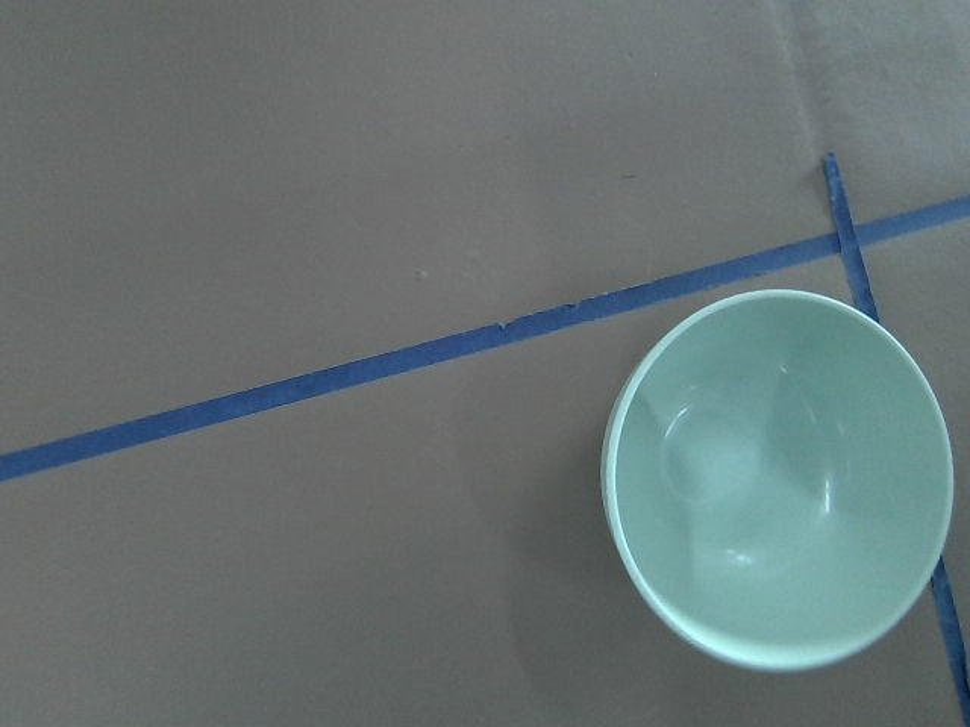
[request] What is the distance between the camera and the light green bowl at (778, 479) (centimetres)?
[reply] 30.0
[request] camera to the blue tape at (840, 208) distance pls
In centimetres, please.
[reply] 32.4
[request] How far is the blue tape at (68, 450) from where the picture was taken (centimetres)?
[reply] 27.3
